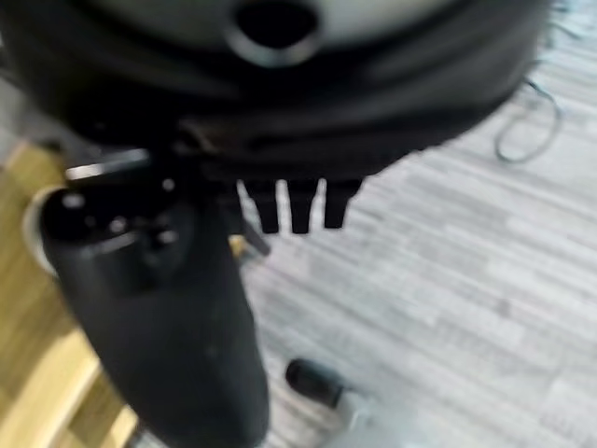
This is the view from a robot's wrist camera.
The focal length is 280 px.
- camera-to-spot at (490, 293) distance: 54.5 cm
- camera-to-spot at (580, 428) distance: 45.4 cm
- camera-to-spot at (157, 343) distance: 6.2 cm
- camera-to-spot at (426, 266) distance: 58.1 cm
- camera-to-spot at (238, 409) distance: 8.0 cm
- camera-to-spot at (376, 338) distance: 55.7 cm
- depth to the spot at (405, 243): 60.4 cm
- Euclidean the spot at (405, 243)–the spot at (238, 409): 58.0 cm
